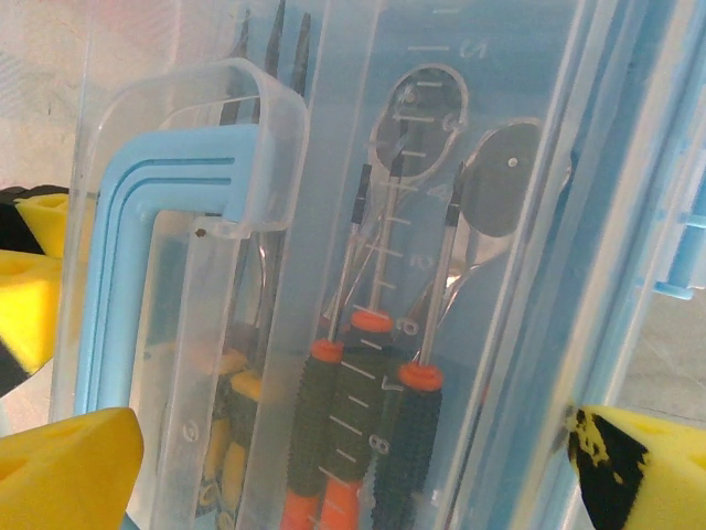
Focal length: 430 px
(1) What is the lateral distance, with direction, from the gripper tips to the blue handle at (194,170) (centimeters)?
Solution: Left 4.0cm
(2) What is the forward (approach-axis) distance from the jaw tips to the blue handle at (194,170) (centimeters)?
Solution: 3.9cm
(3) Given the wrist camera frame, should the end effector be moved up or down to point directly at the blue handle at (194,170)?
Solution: Up
